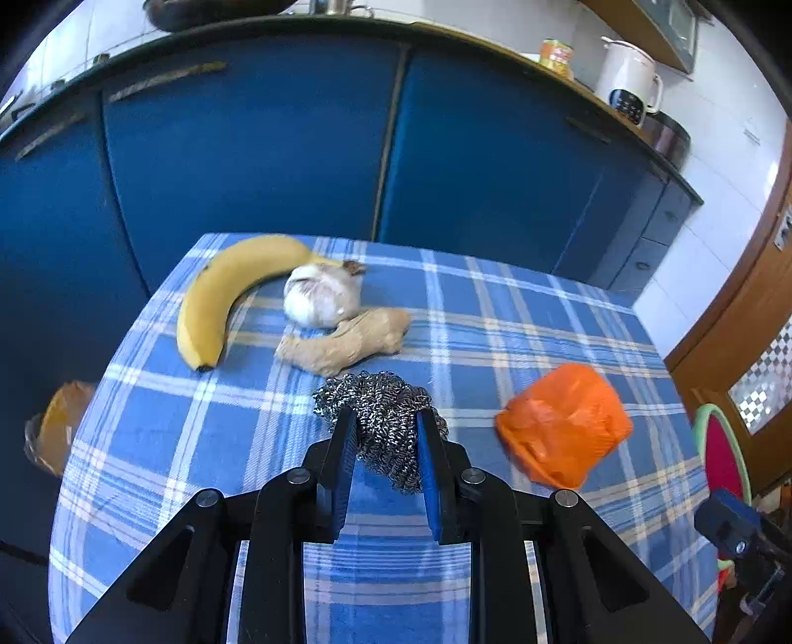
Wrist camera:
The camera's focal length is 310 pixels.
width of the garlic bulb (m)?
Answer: 0.052
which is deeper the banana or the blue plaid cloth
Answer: banana
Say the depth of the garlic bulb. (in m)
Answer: 0.197
